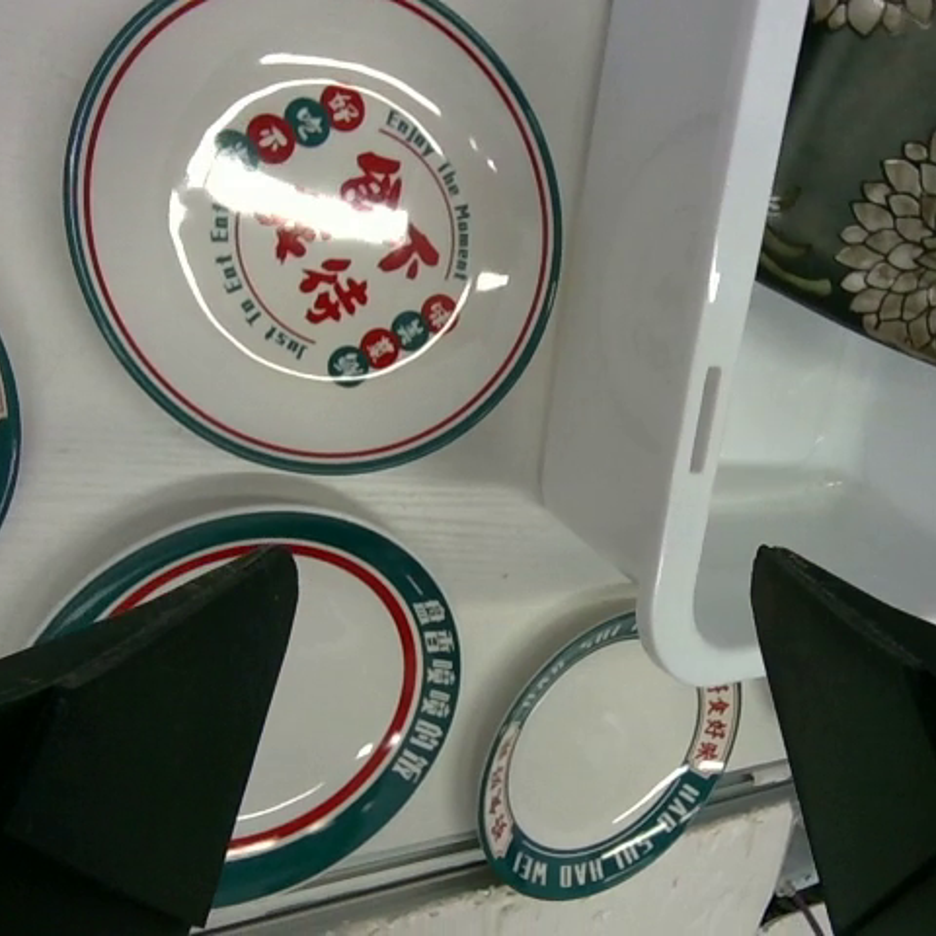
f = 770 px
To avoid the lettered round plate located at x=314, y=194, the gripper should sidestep right.
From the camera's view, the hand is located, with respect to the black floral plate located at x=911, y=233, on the left.
